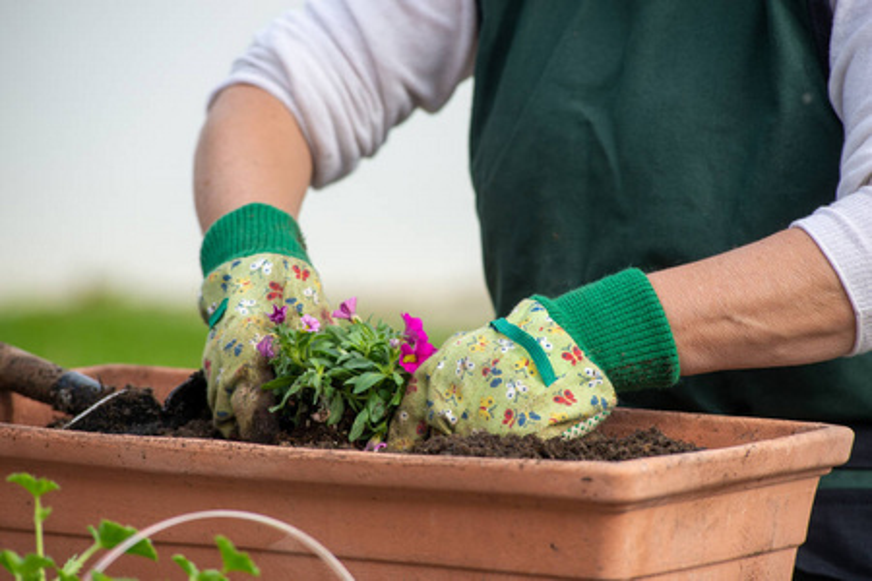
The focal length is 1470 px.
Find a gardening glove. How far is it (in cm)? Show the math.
Location: (543, 366)
Endpoints: (392, 421), (667, 324)
Size in pixels = sqrt((667 - 392)**2 + (421 - 324)**2) = 292 px
Physical size ~ 20.3 cm
Distance from the camera = focal length * physical size / size in pixels = 1470 * 20.3 / 292 = 102.2 cm
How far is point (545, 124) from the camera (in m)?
1.26
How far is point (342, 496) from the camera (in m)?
0.90
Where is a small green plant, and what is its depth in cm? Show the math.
Location: (343, 368)
Endpoints: (272, 365), (413, 372)
Size in pixels = sqrt((413 - 272)**2 + (372 - 365)**2) = 141 px
Physical size ~ 10.3 cm
Distance from the camera = focal length * physical size / size in pixels = 1470 * 10.3 / 141 = 107.4 cm
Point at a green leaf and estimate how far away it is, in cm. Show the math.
Location: (119, 537)
Endpoints: (88, 527), (155, 552)
Size in pixels = sqrt((155 - 88)**2 + (552 - 527)**2) = 72 px
Physical size ~ 3.8 cm
Distance from the camera = focal length * physical size / size in pixels = 1470 * 3.8 / 72 = 77.6 cm
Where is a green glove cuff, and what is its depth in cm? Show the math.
Location: (621, 330)
Endpoints: (576, 289), (677, 380)
Size in pixels = sqrt((677 - 576)**2 + (380 - 289)**2) = 136 px
Physical size ~ 9.5 cm
Distance from the camera = focal length * physical size / size in pixels = 1470 * 9.5 / 136 = 102.7 cm
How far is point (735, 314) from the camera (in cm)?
104.1
